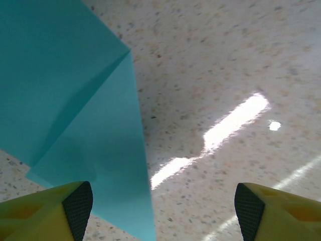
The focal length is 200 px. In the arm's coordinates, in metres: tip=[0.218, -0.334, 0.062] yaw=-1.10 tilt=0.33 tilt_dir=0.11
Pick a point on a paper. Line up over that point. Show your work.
Paper: at (75, 110)
Going straight down, the gripper lands at: (155, 156)
Offset right in the picture: about -0.053 m
Offset up in the picture: about 0.034 m
Picture right, in the arm's axes = (cos(yaw), sin(yaw)) = (cos(-1.10), sin(-1.10)) = (0.454, -0.891)
Picture up, in the arm's axes = (-sin(yaw), cos(yaw)) = (0.891, 0.454)
Move = offset right * picture right + offset up * picture up = -0.053 * (0.454, -0.891) + 0.034 * (0.891, 0.454) = (0.006, 0.063) m
Target = tip + move = (0.218, -0.334) + (0.006, 0.063) = (0.224, -0.271) m
Distance to move = sqrt(0.006^2 + 0.063^2) = 0.063 m
Lined up to begin with (within 0.02 m)? 0.063 >= 0.02, so no
